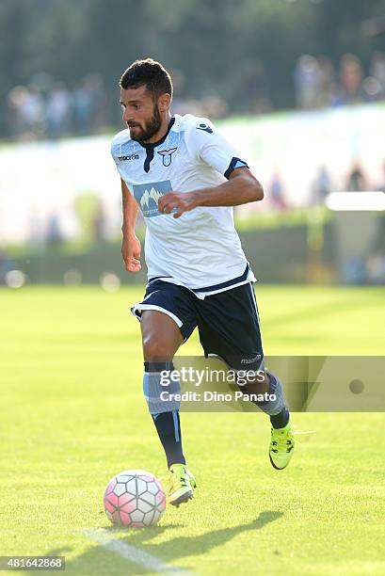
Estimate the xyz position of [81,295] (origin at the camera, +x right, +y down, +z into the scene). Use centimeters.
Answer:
(-282, 18, 6487)

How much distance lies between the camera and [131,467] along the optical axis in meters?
16.7

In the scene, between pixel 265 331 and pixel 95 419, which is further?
pixel 265 331

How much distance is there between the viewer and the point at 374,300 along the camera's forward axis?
53625mm

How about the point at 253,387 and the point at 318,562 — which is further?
the point at 253,387

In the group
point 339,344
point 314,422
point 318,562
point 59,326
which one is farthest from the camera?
point 59,326

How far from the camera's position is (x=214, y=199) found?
43.2ft

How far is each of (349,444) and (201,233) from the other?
4500 mm

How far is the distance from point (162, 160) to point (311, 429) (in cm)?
636

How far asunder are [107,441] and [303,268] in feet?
167

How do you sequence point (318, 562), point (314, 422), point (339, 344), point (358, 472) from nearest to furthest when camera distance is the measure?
point (318, 562)
point (358, 472)
point (314, 422)
point (339, 344)

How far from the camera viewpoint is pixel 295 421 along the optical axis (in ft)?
70.5

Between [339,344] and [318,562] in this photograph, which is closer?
[318,562]

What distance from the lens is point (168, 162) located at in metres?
14.2

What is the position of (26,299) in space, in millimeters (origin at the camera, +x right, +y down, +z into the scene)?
(-3990, 283, 61562)

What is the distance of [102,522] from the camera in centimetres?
1296

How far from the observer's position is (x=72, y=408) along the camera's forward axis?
75.6 ft

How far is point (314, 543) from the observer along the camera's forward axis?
11.8m

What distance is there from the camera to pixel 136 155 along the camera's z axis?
14.3 metres

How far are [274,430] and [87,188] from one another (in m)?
63.7

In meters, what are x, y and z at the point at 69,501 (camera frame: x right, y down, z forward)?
(-0.68, 1.18, 14.13)

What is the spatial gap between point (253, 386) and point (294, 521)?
2.20 metres

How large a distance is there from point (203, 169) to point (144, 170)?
33 centimetres
